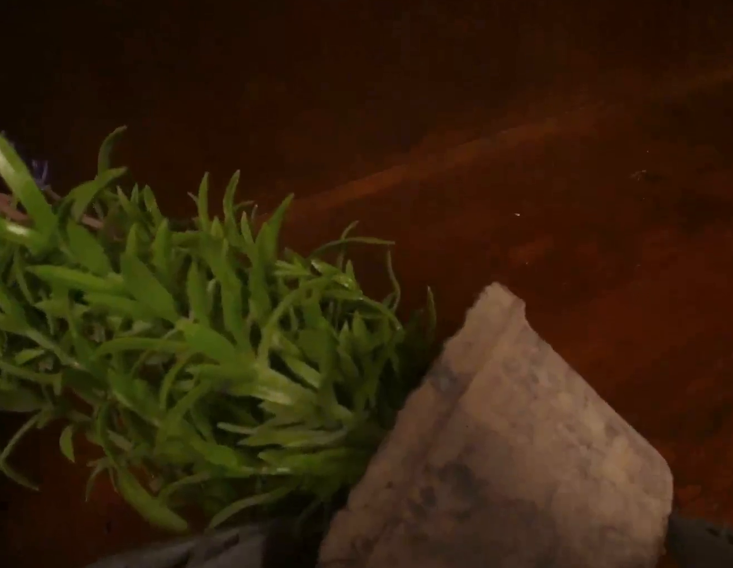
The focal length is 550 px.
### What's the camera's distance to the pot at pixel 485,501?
Roughly 3.2 inches

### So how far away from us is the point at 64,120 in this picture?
Roughly 10.2 inches

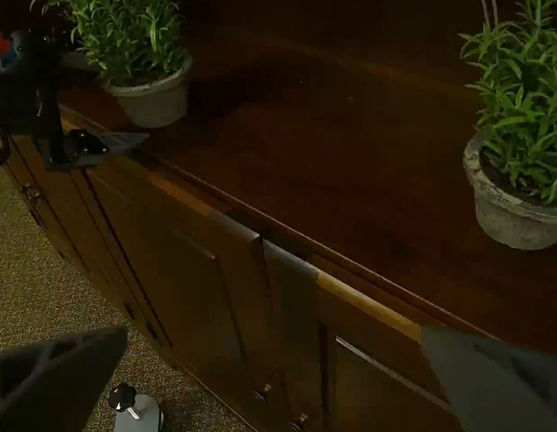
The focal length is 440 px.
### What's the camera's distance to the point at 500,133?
Roughly 10.4 inches

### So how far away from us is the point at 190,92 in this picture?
Roughly 21.3 inches

